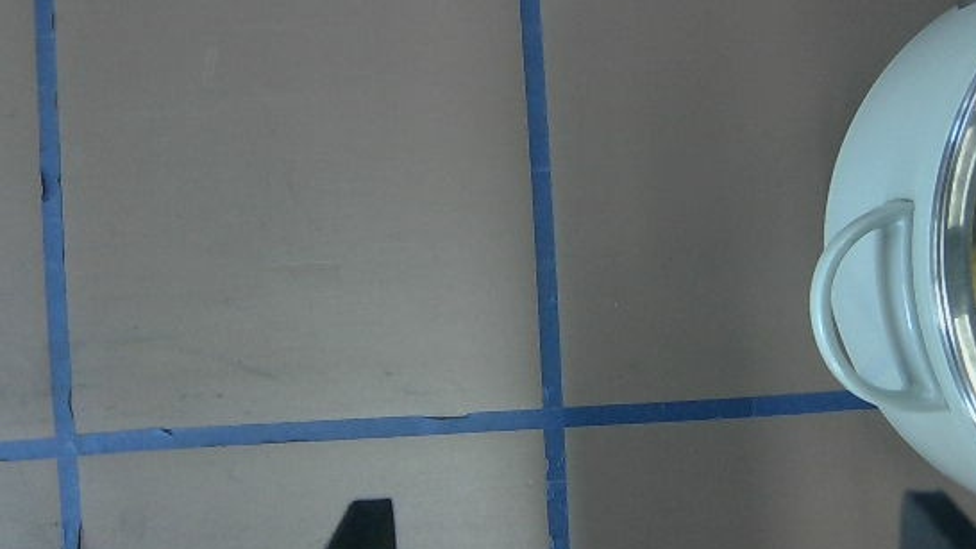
(1) Robot, is the pot @ 912,317 under 81 mm from your finger tips? (yes/no)
Solution: no
